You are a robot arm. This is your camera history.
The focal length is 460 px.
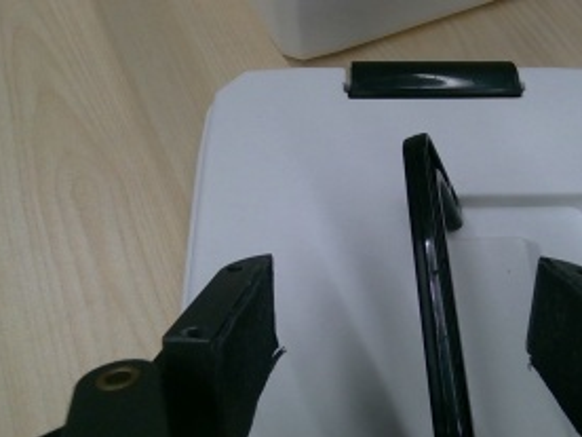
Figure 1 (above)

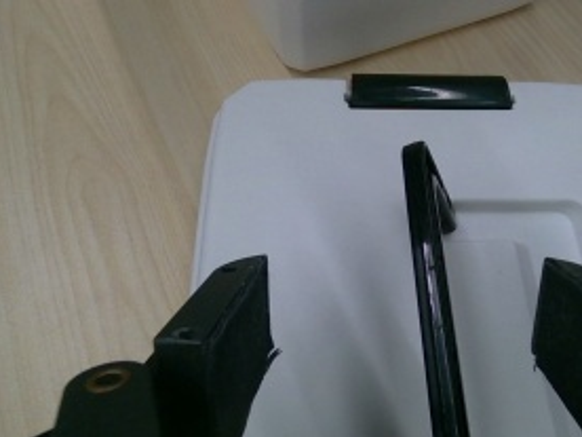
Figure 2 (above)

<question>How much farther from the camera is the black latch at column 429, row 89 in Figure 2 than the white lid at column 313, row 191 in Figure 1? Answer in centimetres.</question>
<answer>2.8</answer>
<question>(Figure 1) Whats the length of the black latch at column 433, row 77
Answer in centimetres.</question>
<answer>6.7</answer>
